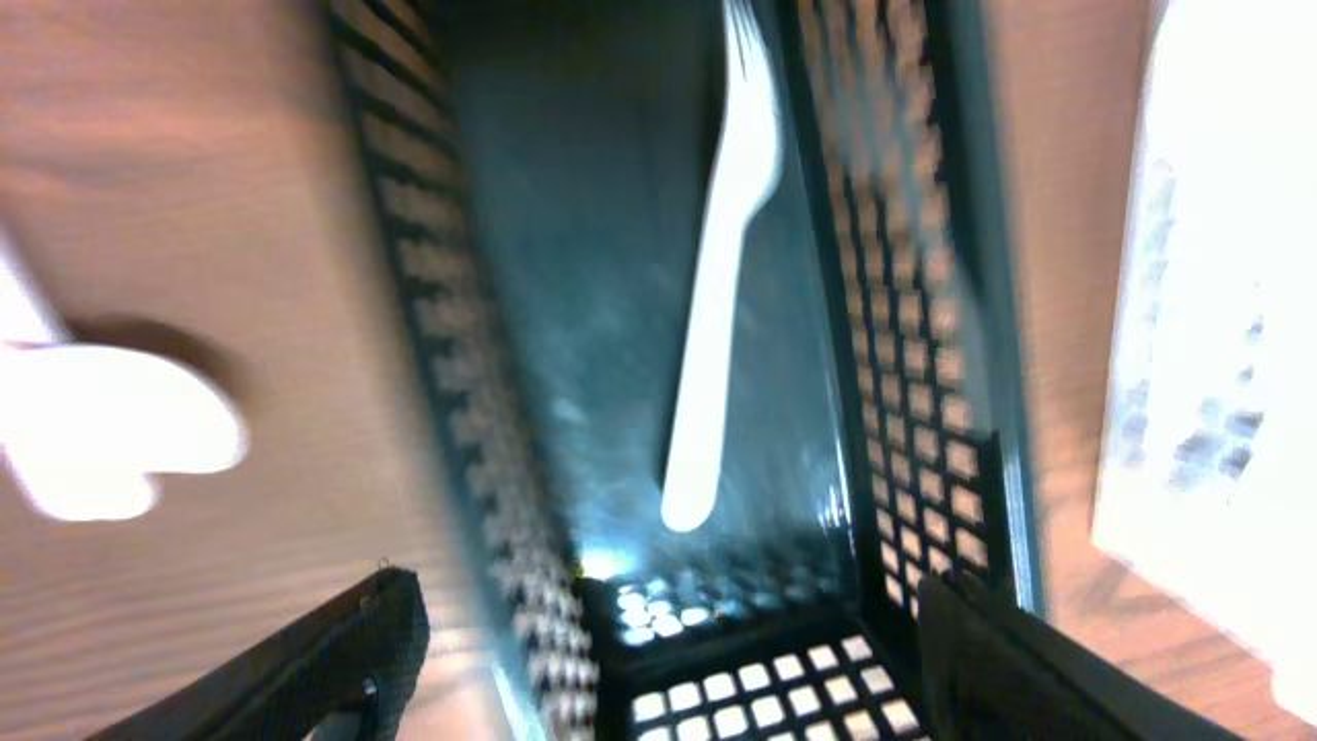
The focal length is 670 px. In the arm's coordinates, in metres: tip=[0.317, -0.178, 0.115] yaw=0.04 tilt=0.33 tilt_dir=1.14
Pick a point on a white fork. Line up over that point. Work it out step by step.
White fork: at (748, 163)
Where the gripper would land: (598, 409)
Gap right in the image ~ 0.047 m
Gap up in the image ~ 0.080 m
Image right, in the arm's axes = (cos(yaw), sin(yaw)) = (cos(0.04), sin(0.04)) = (0.999, 0.040)
Image up, in the arm's axes = (-sin(yaw), cos(yaw)) = (-0.040, 0.999)
Move = gap right * image right + gap up * image up = 0.047 * (0.999, 0.040) + 0.080 * (-0.040, 0.999) = (0.044, 0.082) m
New position = tip + move = (0.317, -0.178) + (0.044, 0.082) = (0.361, -0.096) m
Length of the move = sqrt(0.044**2 + 0.082**2) = 0.093 m
Lined up already (within 0.02 m)? 0.093 >= 0.02, so no
